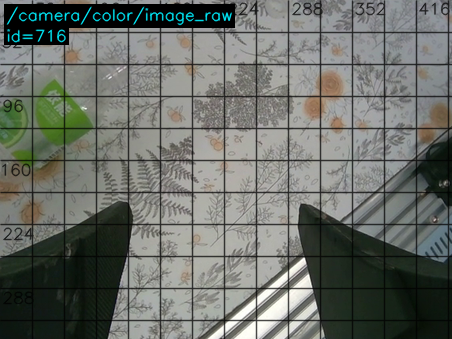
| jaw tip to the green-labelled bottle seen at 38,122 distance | 21.1cm |
